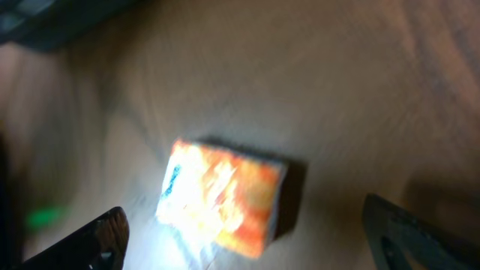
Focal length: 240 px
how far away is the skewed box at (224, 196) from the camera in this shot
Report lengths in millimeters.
141 millimeters.
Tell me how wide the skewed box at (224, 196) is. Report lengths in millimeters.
53 millimeters.
